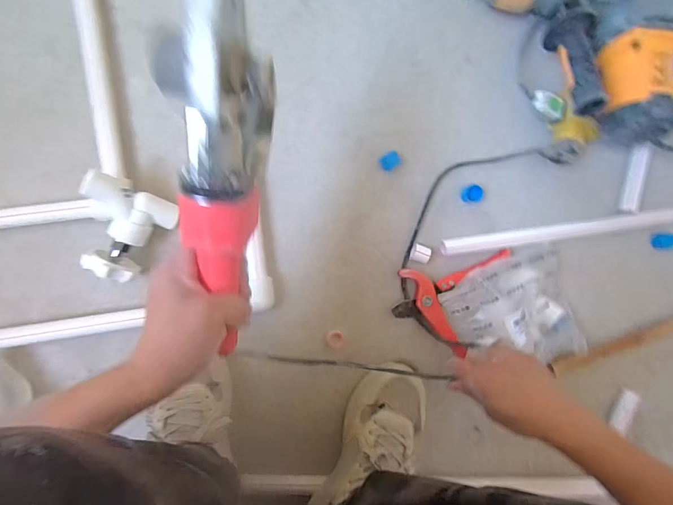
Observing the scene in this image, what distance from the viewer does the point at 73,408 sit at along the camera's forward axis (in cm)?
27.2

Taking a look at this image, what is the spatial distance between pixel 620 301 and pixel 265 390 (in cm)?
59.7

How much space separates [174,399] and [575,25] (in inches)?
28.46

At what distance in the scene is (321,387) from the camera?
1.870ft

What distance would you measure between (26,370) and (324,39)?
622 mm

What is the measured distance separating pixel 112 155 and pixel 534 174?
601 mm

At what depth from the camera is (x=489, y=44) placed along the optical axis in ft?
1.84

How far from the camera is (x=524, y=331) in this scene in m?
0.50

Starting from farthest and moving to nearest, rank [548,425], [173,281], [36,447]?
[548,425], [173,281], [36,447]

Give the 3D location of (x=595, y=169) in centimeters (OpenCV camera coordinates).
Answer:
(41.4, -13.3, 58.9)

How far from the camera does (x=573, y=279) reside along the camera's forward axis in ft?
1.93

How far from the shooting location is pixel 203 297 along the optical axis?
0.965 ft

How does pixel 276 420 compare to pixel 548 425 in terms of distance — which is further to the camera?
pixel 276 420

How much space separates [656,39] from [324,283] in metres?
0.57

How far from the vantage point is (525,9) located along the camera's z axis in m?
0.53

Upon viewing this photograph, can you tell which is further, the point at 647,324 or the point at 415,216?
the point at 647,324

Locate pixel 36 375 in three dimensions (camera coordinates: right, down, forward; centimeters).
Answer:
(-41.1, 16.8, 50.5)

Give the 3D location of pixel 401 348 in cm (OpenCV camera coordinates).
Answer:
(10.0, 14.7, 56.4)

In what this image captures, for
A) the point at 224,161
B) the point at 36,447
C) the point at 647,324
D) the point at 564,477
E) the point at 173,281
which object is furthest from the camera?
the point at 647,324

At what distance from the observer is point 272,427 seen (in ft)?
1.87

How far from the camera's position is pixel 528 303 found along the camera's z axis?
550mm

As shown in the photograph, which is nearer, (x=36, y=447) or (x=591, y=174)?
(x=36, y=447)

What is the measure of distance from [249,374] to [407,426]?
0.787ft
